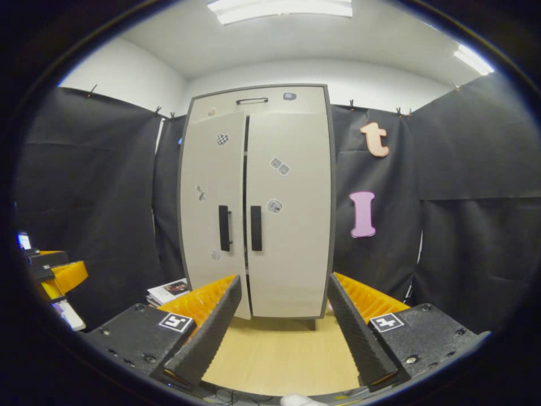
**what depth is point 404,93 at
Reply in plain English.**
Point 404,93 appears at a camera distance of 0.990 m.

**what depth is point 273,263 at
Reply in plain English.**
Point 273,263 appears at a camera distance of 0.534 m.

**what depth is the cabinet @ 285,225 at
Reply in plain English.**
The cabinet @ 285,225 appears at a camera distance of 0.522 m.

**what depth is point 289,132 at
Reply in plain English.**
Point 289,132 appears at a camera distance of 0.504 m.

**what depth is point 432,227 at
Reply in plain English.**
Point 432,227 appears at a camera distance of 0.822 m.

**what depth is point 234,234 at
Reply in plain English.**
Point 234,234 appears at a camera distance of 0.545 m.

